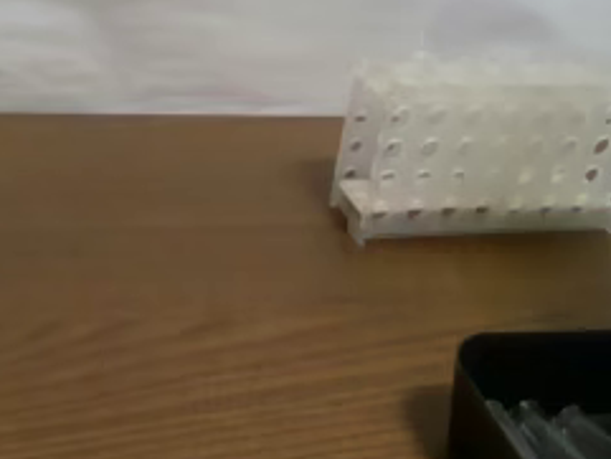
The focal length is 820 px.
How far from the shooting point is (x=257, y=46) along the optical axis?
2.031 ft

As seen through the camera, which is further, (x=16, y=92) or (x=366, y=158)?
(x=16, y=92)

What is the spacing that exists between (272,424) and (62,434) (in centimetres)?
8.9

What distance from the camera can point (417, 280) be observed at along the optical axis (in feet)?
1.542

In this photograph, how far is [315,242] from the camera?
49.0cm

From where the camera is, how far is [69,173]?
1.704ft

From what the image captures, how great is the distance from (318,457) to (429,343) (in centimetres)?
10.5

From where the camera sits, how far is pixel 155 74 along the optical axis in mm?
610

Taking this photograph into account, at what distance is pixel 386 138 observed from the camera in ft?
1.517

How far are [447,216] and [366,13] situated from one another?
0.664ft

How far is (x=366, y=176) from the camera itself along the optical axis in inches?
18.97

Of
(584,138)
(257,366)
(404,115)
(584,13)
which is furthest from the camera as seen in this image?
(584,13)

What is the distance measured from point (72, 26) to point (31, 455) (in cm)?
35.9

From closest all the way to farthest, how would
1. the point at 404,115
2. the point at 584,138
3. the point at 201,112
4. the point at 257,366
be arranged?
1. the point at 257,366
2. the point at 404,115
3. the point at 584,138
4. the point at 201,112

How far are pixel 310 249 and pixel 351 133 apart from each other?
7.0cm

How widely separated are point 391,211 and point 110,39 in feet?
0.816

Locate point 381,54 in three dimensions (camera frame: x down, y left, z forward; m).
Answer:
(-0.133, -0.055, 0.650)

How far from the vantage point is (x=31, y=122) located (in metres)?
0.578

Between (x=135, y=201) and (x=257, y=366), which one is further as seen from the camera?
(x=135, y=201)

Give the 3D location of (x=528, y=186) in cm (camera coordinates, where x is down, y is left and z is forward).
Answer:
(-2.4, -12.6, 50.3)

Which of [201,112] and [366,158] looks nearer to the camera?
[366,158]

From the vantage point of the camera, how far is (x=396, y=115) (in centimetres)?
45.8

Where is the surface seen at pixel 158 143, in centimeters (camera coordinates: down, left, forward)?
(-6.1, 10.5, 57.6)
